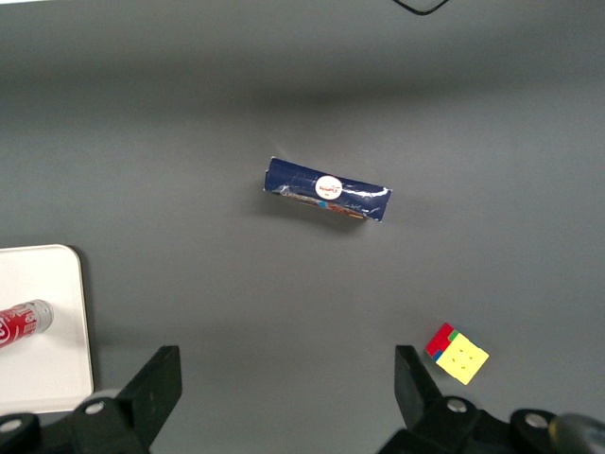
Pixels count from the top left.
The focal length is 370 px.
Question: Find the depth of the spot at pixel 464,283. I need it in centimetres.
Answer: Close to 57.8 cm.

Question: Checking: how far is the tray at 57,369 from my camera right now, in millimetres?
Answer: The depth is 586 mm.

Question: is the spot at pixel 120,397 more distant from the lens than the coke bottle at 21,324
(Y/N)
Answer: N

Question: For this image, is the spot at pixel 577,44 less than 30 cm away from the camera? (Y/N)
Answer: N

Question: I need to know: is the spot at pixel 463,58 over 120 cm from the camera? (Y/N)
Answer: N

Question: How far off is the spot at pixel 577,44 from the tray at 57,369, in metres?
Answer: Looks like 0.977 m.

